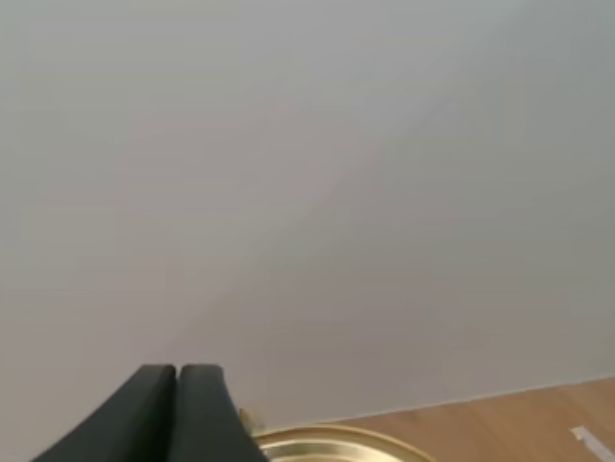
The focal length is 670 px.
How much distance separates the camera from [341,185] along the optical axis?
499 millimetres

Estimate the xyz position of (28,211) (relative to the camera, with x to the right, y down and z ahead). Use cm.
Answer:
(-19.3, -1.4, 44.9)

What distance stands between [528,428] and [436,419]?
70 millimetres

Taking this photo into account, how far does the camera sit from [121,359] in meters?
0.50

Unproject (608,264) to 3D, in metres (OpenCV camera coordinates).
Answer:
(0.248, 0.028, 0.574)

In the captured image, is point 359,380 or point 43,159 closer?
point 43,159

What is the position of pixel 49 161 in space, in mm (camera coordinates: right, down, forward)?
(-176, -48, 443)

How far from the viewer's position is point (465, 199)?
1.726 ft

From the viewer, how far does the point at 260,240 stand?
1.629ft

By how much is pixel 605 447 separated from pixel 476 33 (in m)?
0.32

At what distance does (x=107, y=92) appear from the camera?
439mm

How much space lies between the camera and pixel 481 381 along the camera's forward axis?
578 mm

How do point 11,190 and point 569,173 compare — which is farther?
point 569,173

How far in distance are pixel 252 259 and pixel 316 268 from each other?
0.164 feet

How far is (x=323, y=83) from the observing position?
47.3 cm

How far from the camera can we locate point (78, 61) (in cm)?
42.8

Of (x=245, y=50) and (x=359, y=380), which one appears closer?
(x=245, y=50)

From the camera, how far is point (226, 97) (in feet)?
1.51

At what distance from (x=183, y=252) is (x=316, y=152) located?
0.12 m

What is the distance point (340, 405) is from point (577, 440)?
0.18m

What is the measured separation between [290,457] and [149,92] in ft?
0.83
